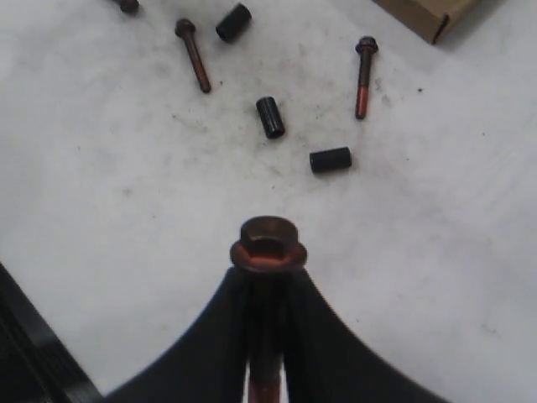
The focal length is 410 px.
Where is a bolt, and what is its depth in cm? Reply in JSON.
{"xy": [185, 29], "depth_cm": 40.1}
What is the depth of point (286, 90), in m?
0.39
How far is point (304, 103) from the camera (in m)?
0.38
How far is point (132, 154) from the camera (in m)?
0.39
